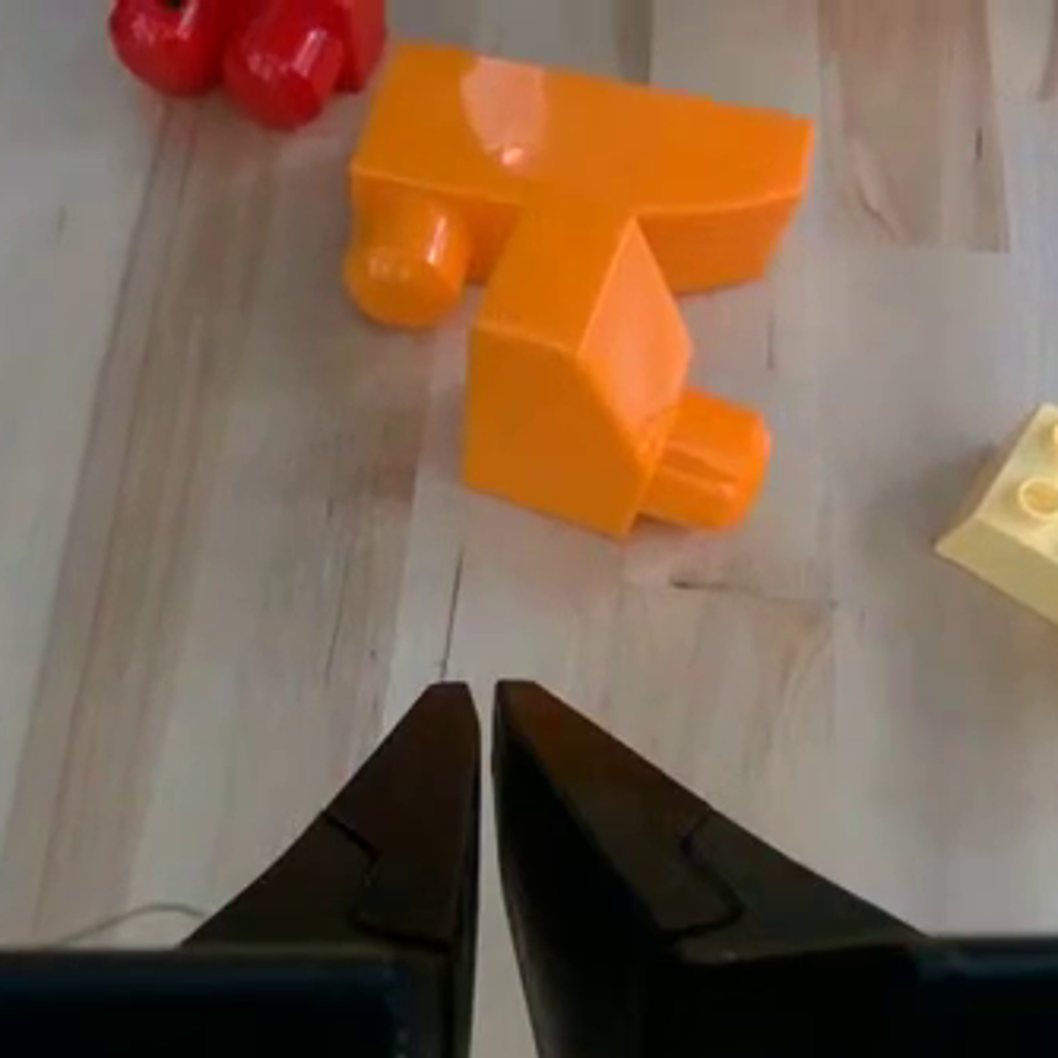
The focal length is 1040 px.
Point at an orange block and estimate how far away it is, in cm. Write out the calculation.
Location: (650, 185)
Edges: (521, 503), (606, 80)
Size in pixels = √((606 − 521)² + (503 − 80)²) = 431 px
True size ≈ 9.4 cm
Depth = focal length × true size / size in pixels = 1040 × 9.4 / 431 = 22.7 cm
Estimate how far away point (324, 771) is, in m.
0.205
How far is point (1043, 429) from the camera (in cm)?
20.4
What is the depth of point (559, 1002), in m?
0.082
